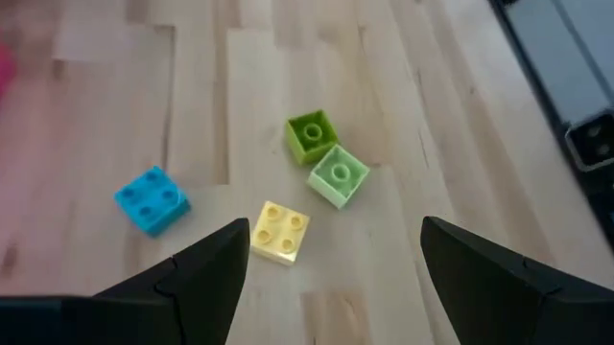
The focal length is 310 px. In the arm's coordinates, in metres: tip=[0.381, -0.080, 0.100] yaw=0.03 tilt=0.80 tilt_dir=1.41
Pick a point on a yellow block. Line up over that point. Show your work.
Yellow block: pixel (280, 229)
Spot straight below the gripper: (292, 272)
Offset right in the image ≈ -0.011 m
Offset up in the image ≈ 0.024 m
Image right, in the arm's axes = (cos(yaw), sin(yaw)) = (cos(0.03), sin(0.03)) = (1.000, 0.030)
Image up, in the arm's axes = (-sin(yaw), cos(yaw)) = (-0.030, 1.000)
Move = offset right · image right + offset up · image up = -0.011 · (1.000, 0.030) + 0.024 · (-0.030, 1.000) = (-0.012, 0.024) m
New position = tip + move = (0.381, -0.080) + (-0.012, 0.024) = (0.369, -0.056) m
Distance to move = √((-0.012)² + 0.024²) = 0.027 m
Lined up to begin with (within 0.02 m)? 0.027 ≥ 0.02, so no
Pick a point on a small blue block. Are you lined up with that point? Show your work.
Small blue block: pixel (152, 200)
Spot straight below the gripper: (292, 272)
Offset right in the image ≈ -0.093 m
Offset up in the image ≈ 0.038 m
Image right, in the arm's axes = (cos(yaw), sin(yaw)) = (cos(0.03), sin(0.03)) = (1.000, 0.030)
Image up, in the arm's axes = (-sin(yaw), cos(yaw)) = (-0.030, 1.000)
Move = offset right · image right + offset up · image up = -0.093 · (1.000, 0.030) + 0.038 · (-0.030, 1.000) = (-0.094, 0.035) m
New position = tip + move = (0.381, -0.080) + (-0.094, 0.035) = (0.287, -0.045) m
Distance to move = √((-0.094)² + 0.035²) = 0.100 m
Lined up (within 0.02 m)? 0.100 ≥ 0.02, so no
